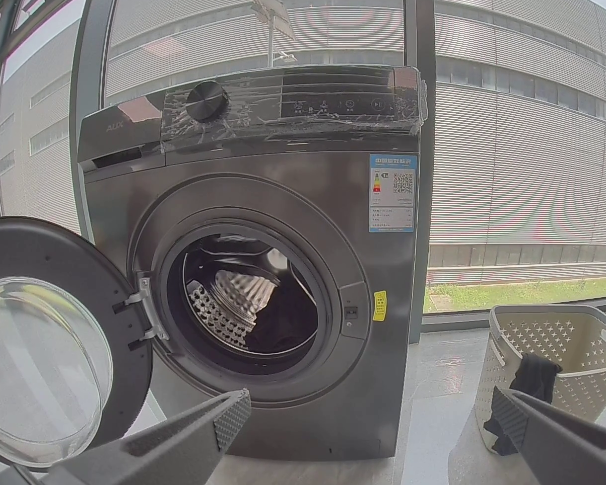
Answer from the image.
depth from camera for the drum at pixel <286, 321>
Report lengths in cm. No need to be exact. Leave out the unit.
58
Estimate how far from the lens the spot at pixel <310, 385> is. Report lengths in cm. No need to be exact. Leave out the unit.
46
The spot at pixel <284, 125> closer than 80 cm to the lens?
Yes.
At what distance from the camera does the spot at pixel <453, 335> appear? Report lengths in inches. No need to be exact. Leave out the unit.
38
